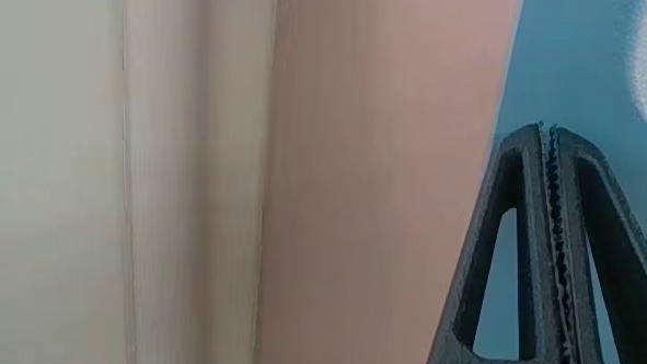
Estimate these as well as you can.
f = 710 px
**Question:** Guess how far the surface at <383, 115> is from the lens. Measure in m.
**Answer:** Approximately 0.416 m.

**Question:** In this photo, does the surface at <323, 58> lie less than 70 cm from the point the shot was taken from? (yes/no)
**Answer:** Yes.

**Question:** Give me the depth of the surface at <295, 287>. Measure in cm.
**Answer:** Looks like 56.1 cm.

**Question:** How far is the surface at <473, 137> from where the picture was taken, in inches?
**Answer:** Maybe 13.5 in.

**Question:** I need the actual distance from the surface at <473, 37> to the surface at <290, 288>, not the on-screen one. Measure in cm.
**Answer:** ~29.7 cm

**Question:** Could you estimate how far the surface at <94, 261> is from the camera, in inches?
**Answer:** The depth is 19.9 in.

